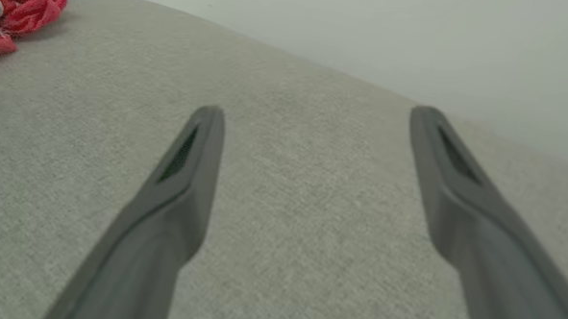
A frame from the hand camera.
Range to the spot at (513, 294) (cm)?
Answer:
6.5 centimetres
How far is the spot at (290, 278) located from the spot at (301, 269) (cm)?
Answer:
0.7 centimetres
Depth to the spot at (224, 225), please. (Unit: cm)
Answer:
22.9 centimetres
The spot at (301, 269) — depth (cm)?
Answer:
21.1 centimetres
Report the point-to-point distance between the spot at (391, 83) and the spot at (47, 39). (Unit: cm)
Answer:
38.1 centimetres
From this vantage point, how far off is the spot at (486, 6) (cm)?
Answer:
46.2 centimetres
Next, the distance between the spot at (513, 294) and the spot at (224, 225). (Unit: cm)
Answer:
17.5 centimetres
